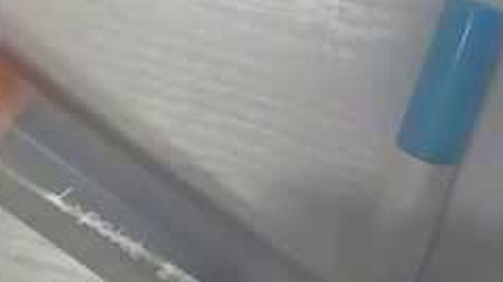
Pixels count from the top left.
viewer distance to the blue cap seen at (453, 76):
0.153 m
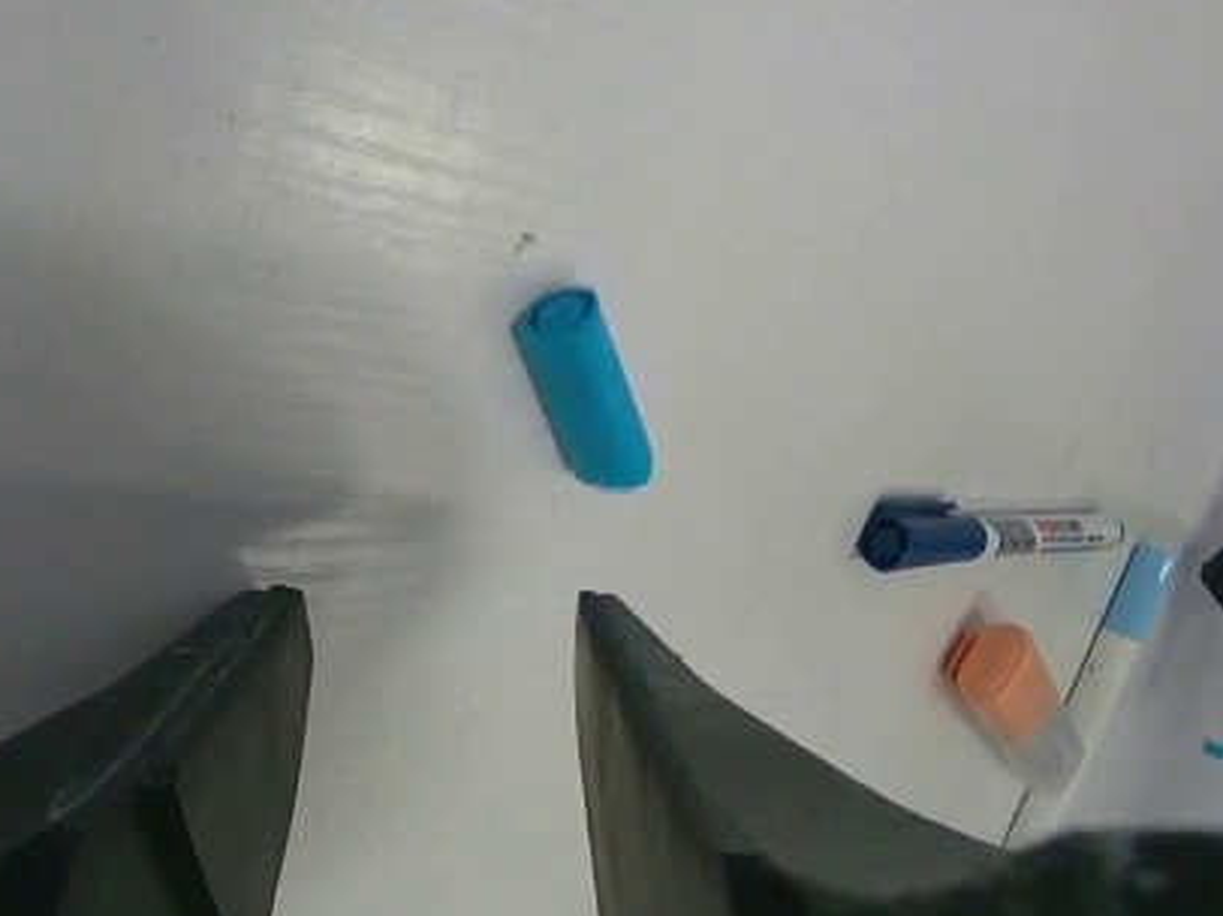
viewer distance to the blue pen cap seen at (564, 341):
0.160 m
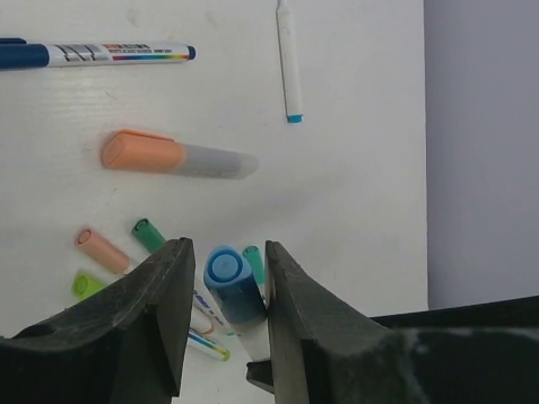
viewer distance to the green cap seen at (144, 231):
0.261 m
